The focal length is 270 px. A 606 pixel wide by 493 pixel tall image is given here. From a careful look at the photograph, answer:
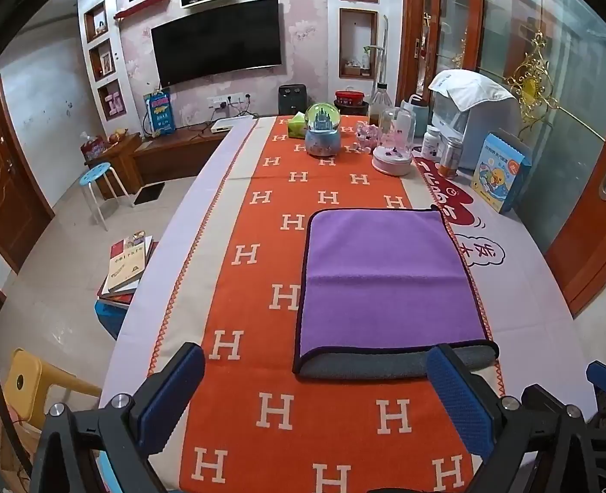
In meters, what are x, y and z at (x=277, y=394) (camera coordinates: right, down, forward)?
(-0.035, 0.187, 0.298)

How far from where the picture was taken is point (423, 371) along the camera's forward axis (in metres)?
0.293

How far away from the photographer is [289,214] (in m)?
0.546

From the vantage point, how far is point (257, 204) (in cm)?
57.9

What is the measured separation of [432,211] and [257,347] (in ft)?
1.454

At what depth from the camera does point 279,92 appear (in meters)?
1.849

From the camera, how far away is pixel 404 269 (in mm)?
424

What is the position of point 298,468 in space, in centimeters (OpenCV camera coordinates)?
(-0.9, 25.6, 22.9)

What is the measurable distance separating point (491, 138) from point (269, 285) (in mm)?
630

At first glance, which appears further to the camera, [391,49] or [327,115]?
[391,49]

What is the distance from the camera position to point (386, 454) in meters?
0.232

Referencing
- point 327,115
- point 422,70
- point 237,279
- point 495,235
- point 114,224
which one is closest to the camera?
point 237,279

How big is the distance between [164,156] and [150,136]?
45.2 cm

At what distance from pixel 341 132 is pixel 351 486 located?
37.20 inches

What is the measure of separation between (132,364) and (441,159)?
84.0cm

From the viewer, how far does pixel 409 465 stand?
0.713 ft

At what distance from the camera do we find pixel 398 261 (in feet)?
1.433

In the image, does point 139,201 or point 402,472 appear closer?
point 402,472

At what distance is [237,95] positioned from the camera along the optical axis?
6.686 feet

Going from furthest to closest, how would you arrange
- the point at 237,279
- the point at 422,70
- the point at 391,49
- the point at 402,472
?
the point at 391,49
the point at 422,70
the point at 237,279
the point at 402,472

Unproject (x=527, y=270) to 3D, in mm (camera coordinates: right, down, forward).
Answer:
(480, 38, 416)

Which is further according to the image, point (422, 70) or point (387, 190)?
point (422, 70)

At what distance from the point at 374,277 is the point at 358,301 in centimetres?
5.1
